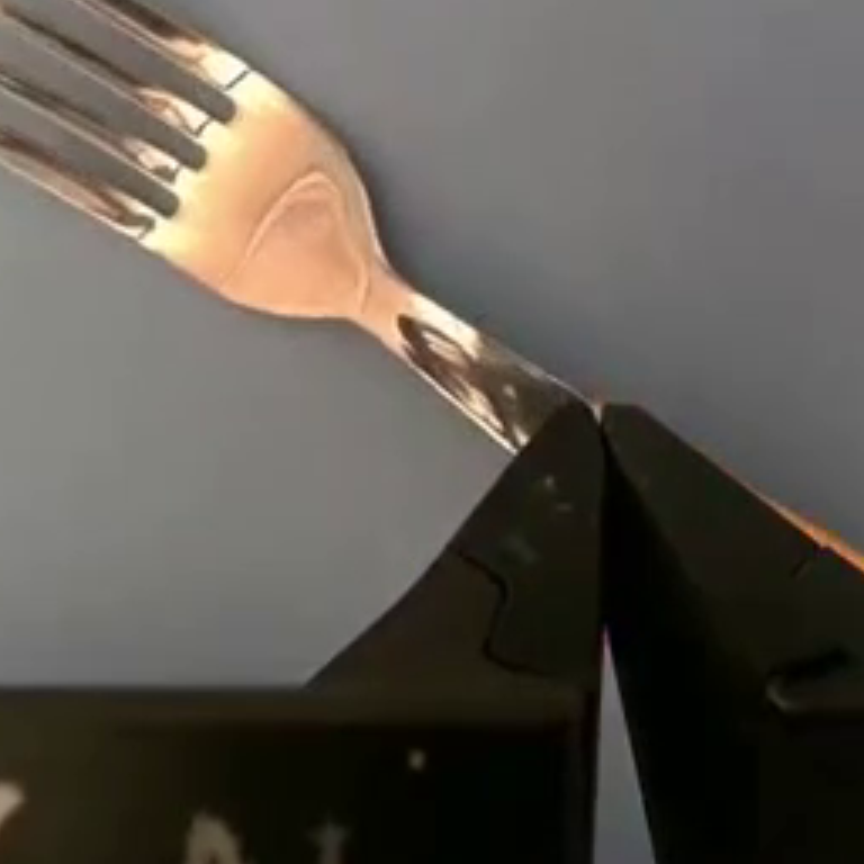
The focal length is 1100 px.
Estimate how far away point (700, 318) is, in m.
0.115
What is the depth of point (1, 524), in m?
0.132
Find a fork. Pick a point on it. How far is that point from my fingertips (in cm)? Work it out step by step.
Where the fingertips would meet: pixel (599, 476), depth ≈ 11.0 cm
Fork: pixel (237, 200), depth ≈ 11.9 cm
Forward = object depth − fingertip depth = 11.9 − 11.0 = 0.9 cm
Right of the fingertips ≈ -3.8 cm
Down from the fingertips ≈ -2.8 cm
Distance = √(forward² + right² + down²) = √(0.9² + (-3.8)² + (-2.8)²) = 4.8 cm
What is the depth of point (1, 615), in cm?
13.4
